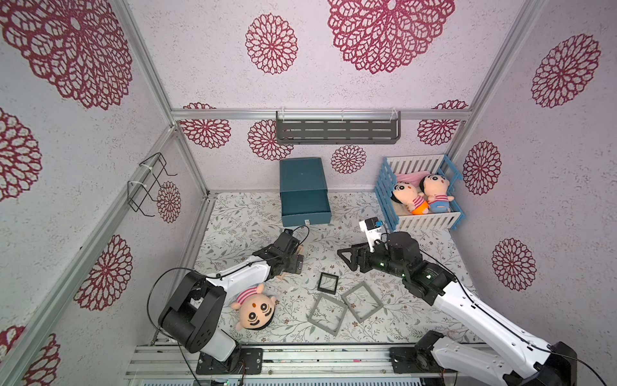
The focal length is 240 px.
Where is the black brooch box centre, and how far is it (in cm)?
(327, 283), 93.0 cm
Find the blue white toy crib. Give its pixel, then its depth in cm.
(413, 192), 103.8 cm
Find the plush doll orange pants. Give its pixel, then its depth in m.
(405, 193), 1.049 m
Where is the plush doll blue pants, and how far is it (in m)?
(435, 186), 1.045 m
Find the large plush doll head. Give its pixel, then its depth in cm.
(256, 312), 76.7 cm
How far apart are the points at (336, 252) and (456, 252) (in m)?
0.511
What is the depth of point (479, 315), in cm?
46.7
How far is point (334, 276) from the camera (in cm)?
93.4
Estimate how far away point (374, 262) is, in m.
0.643
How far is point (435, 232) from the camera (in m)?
1.084
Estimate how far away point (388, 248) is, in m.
0.582
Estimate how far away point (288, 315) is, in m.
0.852
